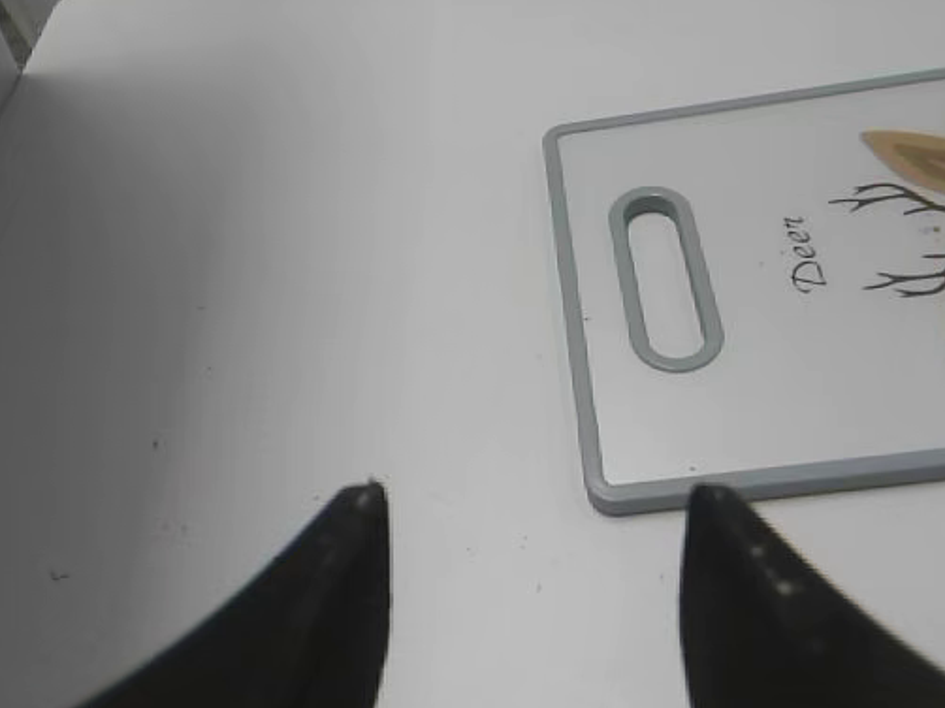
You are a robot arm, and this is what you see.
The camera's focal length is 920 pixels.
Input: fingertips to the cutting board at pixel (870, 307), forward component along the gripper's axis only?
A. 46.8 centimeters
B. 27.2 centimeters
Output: B. 27.2 centimeters
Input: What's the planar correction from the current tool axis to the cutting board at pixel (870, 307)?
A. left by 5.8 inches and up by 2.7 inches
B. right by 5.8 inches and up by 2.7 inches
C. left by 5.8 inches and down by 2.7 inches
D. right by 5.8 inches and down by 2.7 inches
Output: D. right by 5.8 inches and down by 2.7 inches
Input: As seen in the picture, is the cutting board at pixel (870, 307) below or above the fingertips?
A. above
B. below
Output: A. above
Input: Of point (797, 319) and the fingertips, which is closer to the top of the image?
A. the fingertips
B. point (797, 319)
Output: B. point (797, 319)
